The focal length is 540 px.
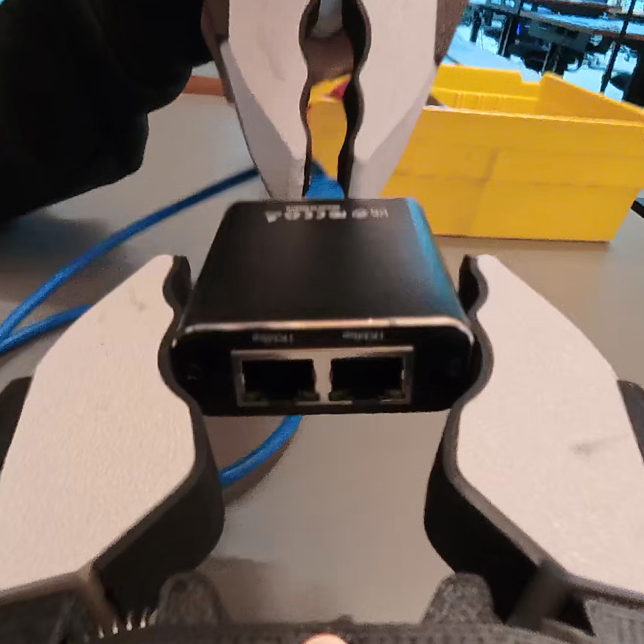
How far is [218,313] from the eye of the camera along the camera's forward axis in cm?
9.5

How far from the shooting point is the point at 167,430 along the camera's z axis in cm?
8.1

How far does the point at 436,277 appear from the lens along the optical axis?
0.105 metres

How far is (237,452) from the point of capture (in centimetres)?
22.8

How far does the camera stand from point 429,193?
0.400 m

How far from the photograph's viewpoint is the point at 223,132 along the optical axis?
1.984 feet

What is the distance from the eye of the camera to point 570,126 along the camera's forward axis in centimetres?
37.3

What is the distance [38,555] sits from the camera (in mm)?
65

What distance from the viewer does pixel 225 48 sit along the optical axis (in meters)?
0.152
